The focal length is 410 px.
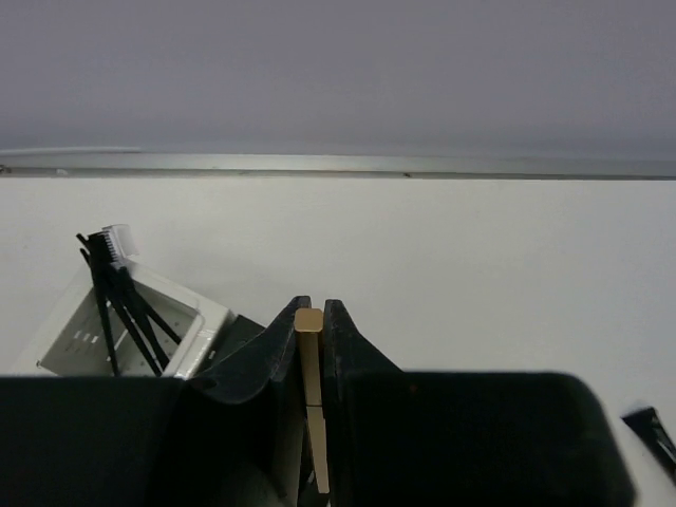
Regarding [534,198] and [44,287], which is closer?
[44,287]

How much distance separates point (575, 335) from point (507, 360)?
7.9 cm

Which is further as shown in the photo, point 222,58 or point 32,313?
point 32,313

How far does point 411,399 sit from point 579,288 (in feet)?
1.56

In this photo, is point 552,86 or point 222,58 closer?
point 222,58

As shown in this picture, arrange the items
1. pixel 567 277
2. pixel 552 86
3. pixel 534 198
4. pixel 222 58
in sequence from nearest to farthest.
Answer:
1. pixel 222 58
2. pixel 552 86
3. pixel 567 277
4. pixel 534 198

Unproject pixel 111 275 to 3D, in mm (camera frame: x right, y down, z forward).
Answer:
(-149, 10, 274)

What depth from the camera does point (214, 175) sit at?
0.46 metres

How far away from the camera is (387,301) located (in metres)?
0.42

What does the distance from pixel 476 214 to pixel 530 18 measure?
199 millimetres

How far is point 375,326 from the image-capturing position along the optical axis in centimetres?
41.1

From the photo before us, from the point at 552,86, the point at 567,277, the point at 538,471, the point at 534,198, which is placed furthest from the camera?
the point at 534,198

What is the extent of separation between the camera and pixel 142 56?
0.34 metres

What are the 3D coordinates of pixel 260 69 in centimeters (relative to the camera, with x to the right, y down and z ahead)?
(-6.5, -16.7, 36.1)

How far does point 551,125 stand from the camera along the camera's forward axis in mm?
445

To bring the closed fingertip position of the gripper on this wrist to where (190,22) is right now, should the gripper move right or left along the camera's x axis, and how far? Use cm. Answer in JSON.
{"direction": "left", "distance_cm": 10.4}

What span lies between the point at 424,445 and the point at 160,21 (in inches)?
14.52

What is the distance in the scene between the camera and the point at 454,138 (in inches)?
18.39

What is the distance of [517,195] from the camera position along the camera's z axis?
469 mm

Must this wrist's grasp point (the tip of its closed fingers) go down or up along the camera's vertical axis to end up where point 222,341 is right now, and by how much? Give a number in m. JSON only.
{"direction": "down", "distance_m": 0.038}

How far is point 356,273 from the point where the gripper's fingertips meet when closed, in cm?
28.1

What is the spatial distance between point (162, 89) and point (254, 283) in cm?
20.2

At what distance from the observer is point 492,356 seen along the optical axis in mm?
406

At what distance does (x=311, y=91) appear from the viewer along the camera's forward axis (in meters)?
0.39

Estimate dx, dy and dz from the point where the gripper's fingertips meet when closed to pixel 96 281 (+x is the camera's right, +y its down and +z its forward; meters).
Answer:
(-0.152, -0.003, 0.123)

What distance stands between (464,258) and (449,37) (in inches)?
8.43

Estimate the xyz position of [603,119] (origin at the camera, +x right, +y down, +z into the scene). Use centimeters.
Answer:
(28.9, -15.0, 43.6)
